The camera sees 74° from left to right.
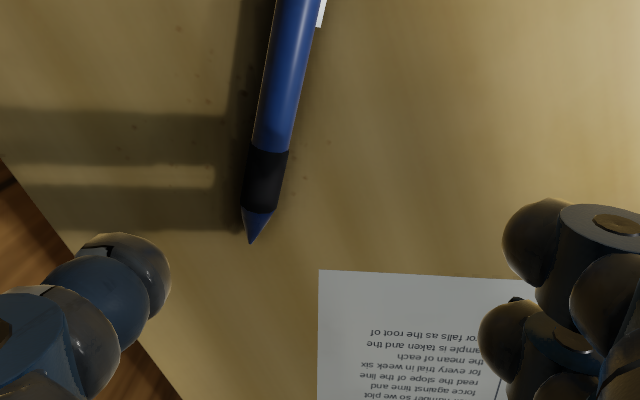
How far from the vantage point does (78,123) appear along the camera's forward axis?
6.93 inches

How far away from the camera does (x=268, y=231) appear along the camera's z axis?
0.194 metres

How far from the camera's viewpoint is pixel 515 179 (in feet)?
0.571

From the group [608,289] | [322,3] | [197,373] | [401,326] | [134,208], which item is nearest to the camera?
[608,289]

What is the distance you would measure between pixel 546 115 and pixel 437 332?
115 millimetres

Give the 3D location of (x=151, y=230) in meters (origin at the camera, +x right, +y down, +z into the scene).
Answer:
(-0.078, 0.014, 0.198)

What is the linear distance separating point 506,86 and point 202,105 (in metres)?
0.116

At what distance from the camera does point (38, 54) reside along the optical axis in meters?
0.164

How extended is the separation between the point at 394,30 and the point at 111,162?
0.128m

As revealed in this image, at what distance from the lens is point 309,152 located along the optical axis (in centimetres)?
17.5

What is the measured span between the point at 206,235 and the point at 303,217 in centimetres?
4.7

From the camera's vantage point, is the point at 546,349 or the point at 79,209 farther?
the point at 79,209

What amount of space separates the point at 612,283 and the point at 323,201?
0.121 metres

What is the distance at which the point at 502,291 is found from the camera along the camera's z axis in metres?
0.199

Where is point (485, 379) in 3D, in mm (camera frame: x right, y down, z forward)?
(88, 95, 226)

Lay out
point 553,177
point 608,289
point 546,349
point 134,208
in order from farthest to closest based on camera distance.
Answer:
point 134,208
point 553,177
point 546,349
point 608,289

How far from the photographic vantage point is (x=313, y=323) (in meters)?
0.217

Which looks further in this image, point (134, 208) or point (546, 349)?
point (134, 208)

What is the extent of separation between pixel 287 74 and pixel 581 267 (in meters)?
0.106

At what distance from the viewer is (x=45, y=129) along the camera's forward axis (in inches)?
7.01

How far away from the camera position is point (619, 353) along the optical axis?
63mm

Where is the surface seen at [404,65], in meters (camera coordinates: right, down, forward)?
(0.031, -0.050, 0.157)

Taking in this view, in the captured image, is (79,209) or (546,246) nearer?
(546,246)
